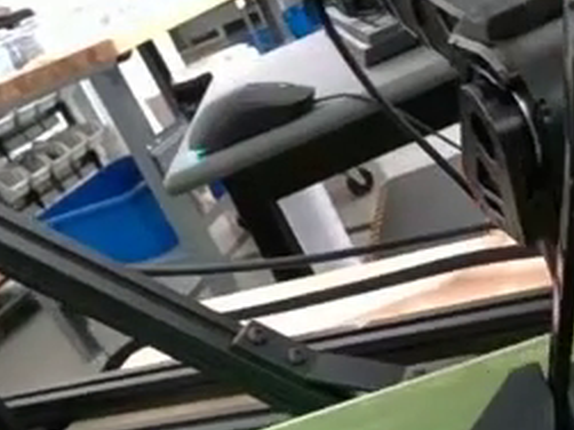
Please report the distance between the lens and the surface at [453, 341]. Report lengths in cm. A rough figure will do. 35
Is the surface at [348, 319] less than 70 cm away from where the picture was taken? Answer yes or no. Yes
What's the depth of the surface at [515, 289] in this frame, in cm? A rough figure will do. 37
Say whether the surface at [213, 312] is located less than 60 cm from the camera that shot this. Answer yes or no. Yes
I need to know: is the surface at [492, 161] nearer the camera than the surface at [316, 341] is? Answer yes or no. Yes
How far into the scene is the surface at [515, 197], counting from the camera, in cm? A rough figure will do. 23
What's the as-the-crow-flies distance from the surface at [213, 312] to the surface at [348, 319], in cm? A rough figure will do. 11
